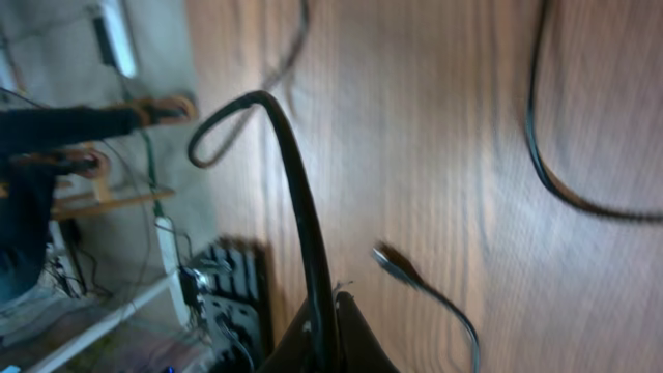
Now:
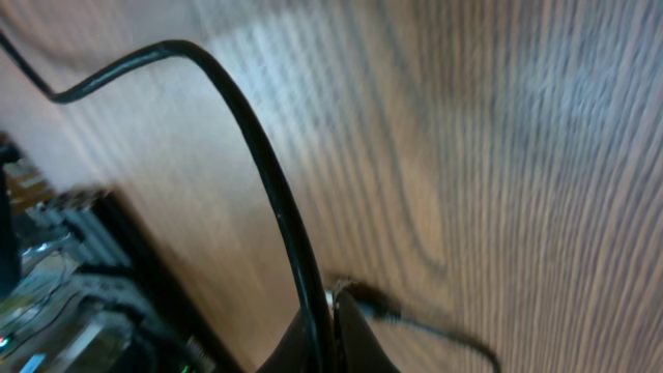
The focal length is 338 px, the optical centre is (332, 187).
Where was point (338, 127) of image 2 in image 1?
[437, 254]
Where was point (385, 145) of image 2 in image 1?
[460, 269]
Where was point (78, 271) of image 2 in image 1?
[206, 293]
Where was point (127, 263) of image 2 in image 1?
[256, 298]
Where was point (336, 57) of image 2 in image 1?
[449, 222]
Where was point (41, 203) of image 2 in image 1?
[210, 241]
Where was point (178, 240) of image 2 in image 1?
[293, 290]
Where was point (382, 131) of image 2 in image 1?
[461, 262]
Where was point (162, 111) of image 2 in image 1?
[334, 215]
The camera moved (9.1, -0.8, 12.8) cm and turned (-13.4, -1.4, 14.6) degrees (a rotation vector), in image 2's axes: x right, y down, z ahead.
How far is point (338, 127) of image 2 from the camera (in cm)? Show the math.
Match in image 1: (437, 254)
Lens distortion: small
Corrected for the turn = (437, 254) rotated by (13.4, 1.4, -14.6) degrees = (449, 146)
Shift in x = 449 - 338 = 111 px
Pixels from centre = 449 - 332 = 117 px
Depth = (focal length × move right - pixels from centre × move ahead) / shift = (338 × 9.1 - 117 × 12.8) / 111 = (3075.8 - 1497.6) / 111 = 1578.2 / 111 = 14.2 cm
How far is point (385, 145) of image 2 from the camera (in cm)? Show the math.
Match in image 1: (460, 269)
Lens distortion: small
Corrected for the turn = (460, 269) rotated by (13.4, 1.4, -14.6) degrees = (474, 154)
Shift in x = 474 - 385 = 89 px
Pixels from centre = 474 - 332 = 142 px
Depth = (focal length × move right - pixels from centre × move ahead) / shift = (338 × 9.1 - 142 × 12.8) / 89 = (3075.8 - 1817.6) / 89 = 1258.2 / 89 = 14.1 cm
